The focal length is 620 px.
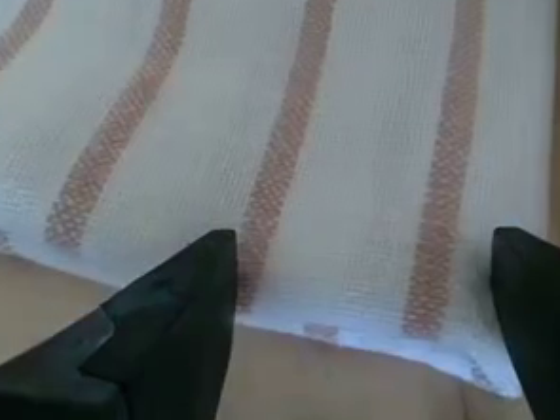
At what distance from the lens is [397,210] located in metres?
0.115

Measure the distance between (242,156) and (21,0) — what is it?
67 mm

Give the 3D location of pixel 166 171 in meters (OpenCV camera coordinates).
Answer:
(-0.022, -0.007, 0.119)

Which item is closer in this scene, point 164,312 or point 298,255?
point 164,312

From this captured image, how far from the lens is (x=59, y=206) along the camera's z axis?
0.381 ft

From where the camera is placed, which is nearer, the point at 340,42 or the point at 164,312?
the point at 164,312

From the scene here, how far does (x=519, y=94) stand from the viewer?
12.5cm

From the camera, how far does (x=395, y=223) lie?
11.4 centimetres

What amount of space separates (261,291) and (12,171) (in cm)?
5.3

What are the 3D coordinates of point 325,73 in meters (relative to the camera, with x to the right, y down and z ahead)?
(0.010, -0.029, 0.129)

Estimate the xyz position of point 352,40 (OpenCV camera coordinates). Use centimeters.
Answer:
(1.6, -3.7, 13.2)

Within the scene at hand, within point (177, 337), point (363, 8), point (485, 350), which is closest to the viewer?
point (177, 337)

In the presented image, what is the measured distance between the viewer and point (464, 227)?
11.3 centimetres

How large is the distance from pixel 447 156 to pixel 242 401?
0.060 meters

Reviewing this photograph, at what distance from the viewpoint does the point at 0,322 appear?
119mm

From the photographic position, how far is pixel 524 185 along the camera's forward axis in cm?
11.7

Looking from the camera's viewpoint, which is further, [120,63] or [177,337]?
[120,63]

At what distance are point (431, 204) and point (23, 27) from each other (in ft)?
0.317

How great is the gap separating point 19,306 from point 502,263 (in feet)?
0.290

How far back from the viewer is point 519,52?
0.129 metres

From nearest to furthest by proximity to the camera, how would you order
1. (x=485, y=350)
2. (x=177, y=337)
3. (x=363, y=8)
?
(x=177, y=337) < (x=485, y=350) < (x=363, y=8)

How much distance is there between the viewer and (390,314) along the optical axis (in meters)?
0.108
